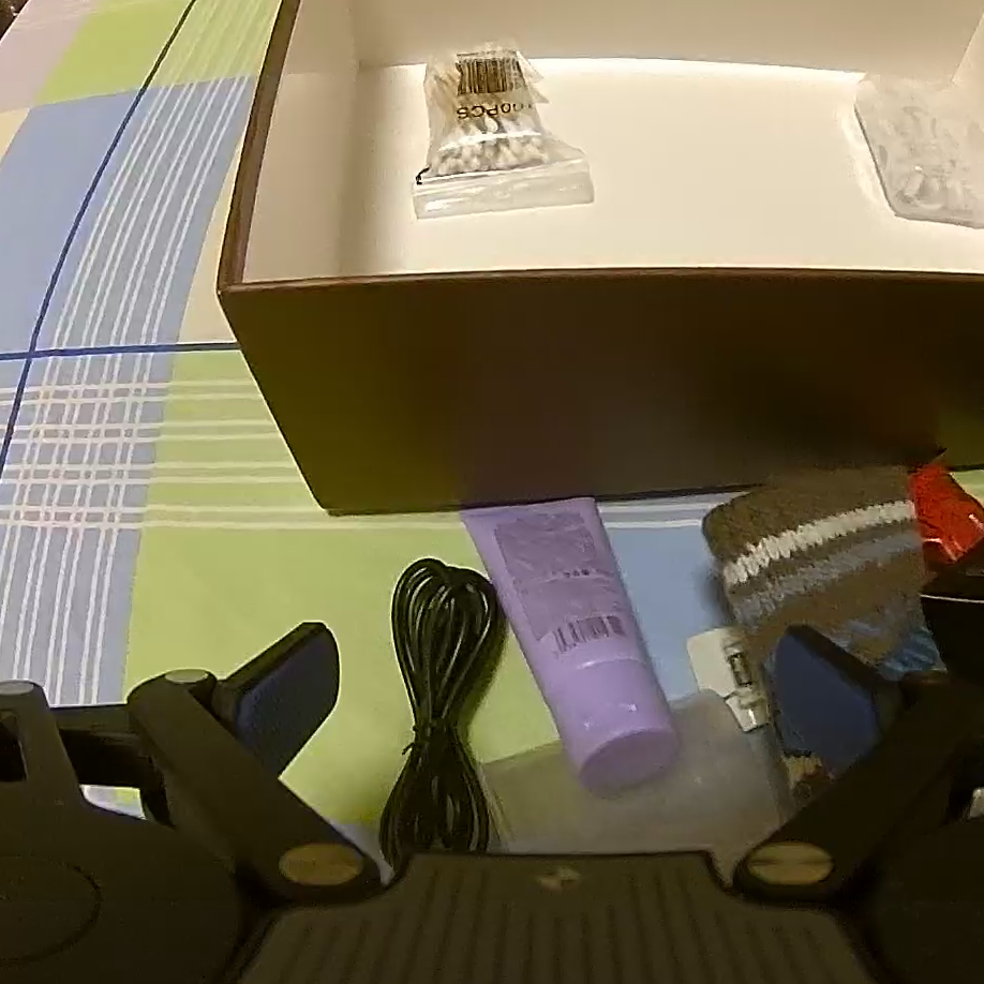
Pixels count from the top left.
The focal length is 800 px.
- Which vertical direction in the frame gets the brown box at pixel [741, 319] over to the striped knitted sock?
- Down
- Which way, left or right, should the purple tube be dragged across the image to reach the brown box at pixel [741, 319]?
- Right
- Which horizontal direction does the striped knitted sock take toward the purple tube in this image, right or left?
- Left
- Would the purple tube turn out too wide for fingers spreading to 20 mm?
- Yep
